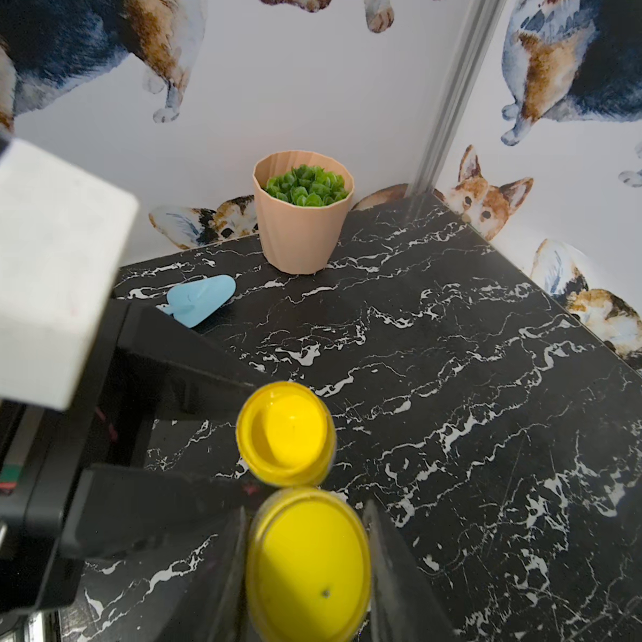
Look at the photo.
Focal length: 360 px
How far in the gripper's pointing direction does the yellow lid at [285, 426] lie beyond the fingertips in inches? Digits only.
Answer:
1.1
